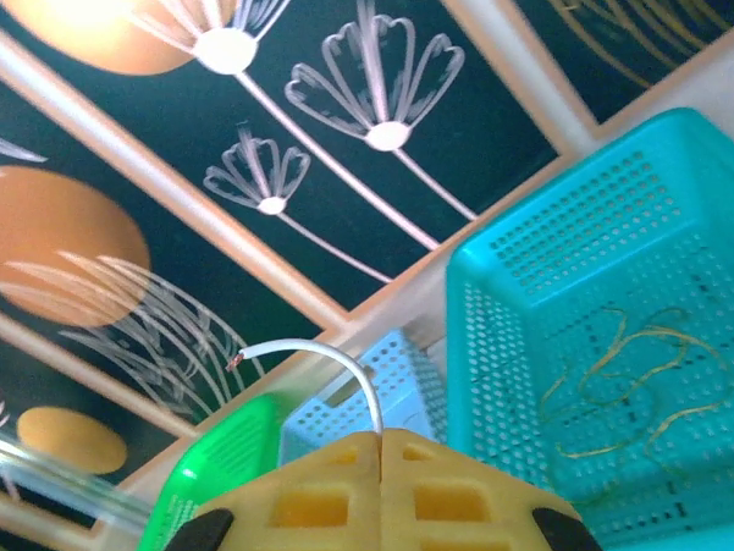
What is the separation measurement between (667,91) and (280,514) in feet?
1.721

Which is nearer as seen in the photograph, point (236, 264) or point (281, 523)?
point (281, 523)

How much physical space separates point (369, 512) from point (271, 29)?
1.502ft

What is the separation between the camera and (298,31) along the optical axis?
43.5cm

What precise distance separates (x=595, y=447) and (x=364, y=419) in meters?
0.302

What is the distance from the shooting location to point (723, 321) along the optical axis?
1.219 ft

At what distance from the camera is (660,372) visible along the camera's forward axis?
384 mm

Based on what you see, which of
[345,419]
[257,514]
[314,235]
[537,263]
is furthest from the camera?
[345,419]

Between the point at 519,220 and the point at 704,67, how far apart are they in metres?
0.209

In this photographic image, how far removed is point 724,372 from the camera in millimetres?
347

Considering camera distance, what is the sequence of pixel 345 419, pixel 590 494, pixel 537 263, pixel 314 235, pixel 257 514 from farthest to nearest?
pixel 345 419 > pixel 314 235 > pixel 537 263 > pixel 590 494 > pixel 257 514

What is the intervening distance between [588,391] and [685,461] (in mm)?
98

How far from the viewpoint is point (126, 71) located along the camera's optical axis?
460mm

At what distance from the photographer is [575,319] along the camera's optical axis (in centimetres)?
48.1

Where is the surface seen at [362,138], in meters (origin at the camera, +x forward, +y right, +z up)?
(0.489, -0.005, 0.138)

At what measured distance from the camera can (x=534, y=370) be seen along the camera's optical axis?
1.543 feet

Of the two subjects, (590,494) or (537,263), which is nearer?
(590,494)

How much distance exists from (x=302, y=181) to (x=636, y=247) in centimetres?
34.8

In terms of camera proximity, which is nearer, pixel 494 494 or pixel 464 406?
pixel 494 494

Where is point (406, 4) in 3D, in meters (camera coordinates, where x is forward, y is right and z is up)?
(0.419, 0.034, 0.236)

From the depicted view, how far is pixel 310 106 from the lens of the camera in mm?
473

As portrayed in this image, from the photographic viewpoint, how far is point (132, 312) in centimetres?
63.4

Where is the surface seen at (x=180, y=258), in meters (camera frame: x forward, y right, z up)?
(0.581, -0.225, 0.021)
